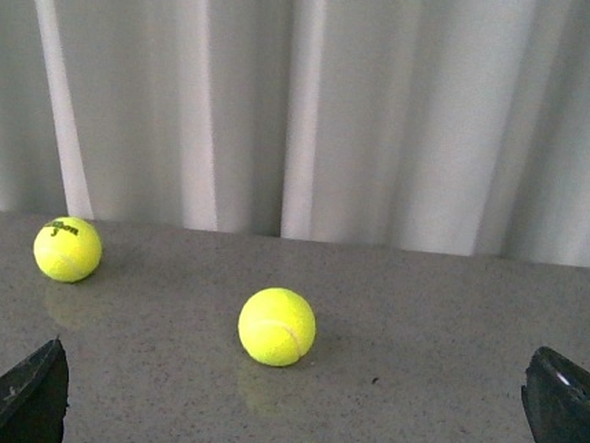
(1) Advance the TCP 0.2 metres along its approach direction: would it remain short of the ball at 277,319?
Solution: yes
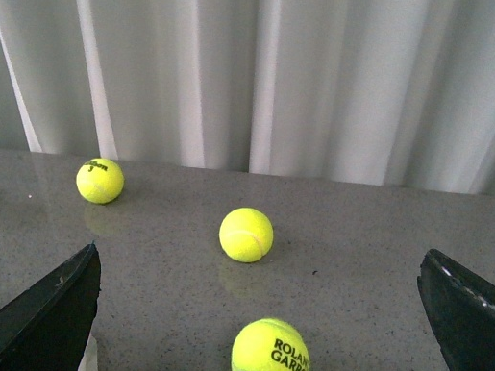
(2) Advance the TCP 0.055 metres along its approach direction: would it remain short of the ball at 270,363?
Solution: yes
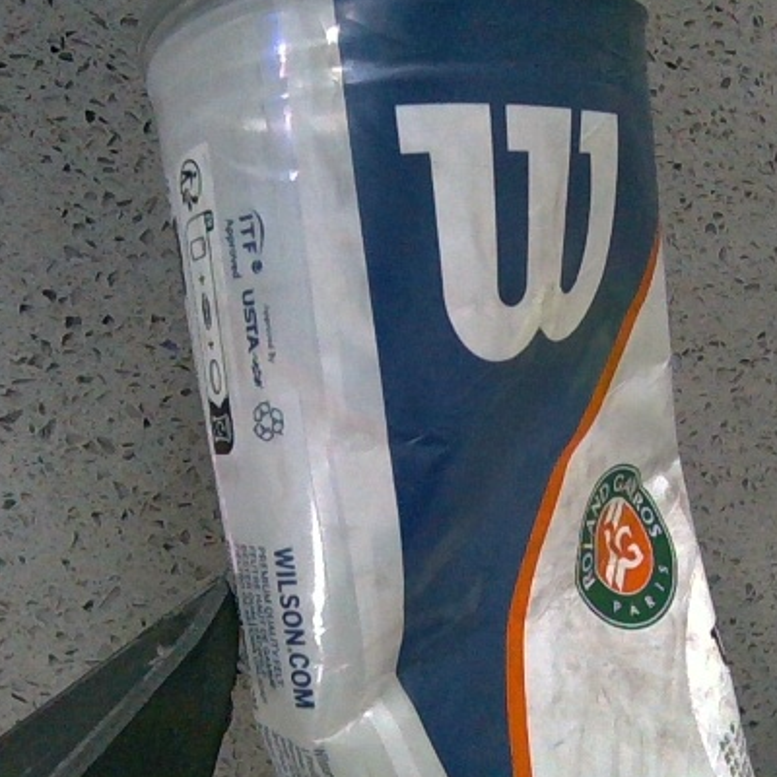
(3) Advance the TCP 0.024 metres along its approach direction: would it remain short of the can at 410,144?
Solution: no
